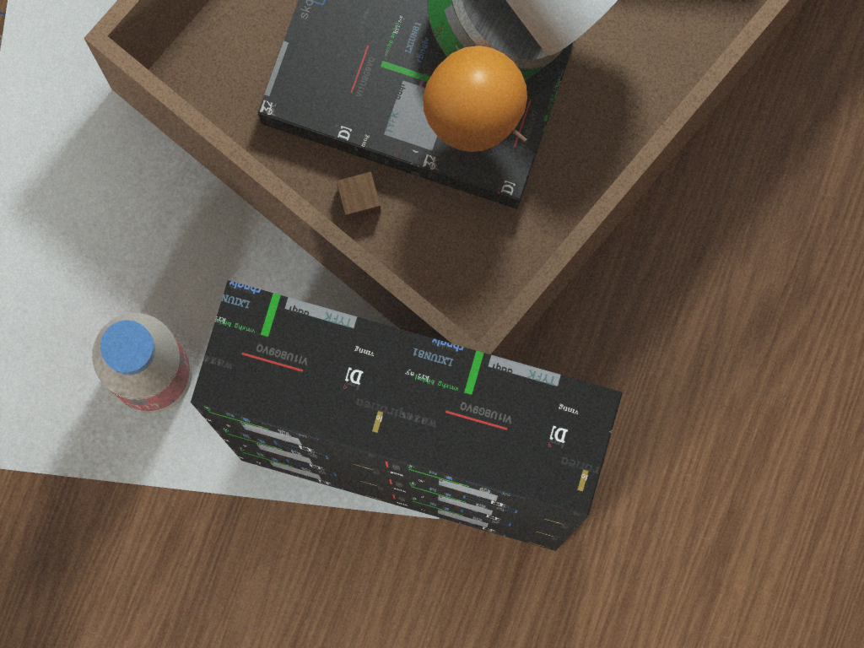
**Question:** Tell me which of the block at (359, 197) and the box at (404, 417) sits nearer to the lens.
**Answer:** The box.

**Question:** distance from camera to the spot at (861, 258)?
**Answer:** 1.46m.

**Question:** Where along the depth axis is the bottle at (142, 363), counting from the camera?
**Answer:** 1.32m.

**Question:** Say the depth of the book at (377, 92).
**Answer:** 1.44m.

**Question:** Any idea how far the block at (359, 197) is from the box at (404, 417)?
**Answer:** 0.33m.

**Question:** What's the range from the camera to the spot at (818, 203)?
**Answer:** 1.46m.

**Question:** Can you tell how far the spot at (397, 208) is from the camera?
**Answer:** 1.46m.

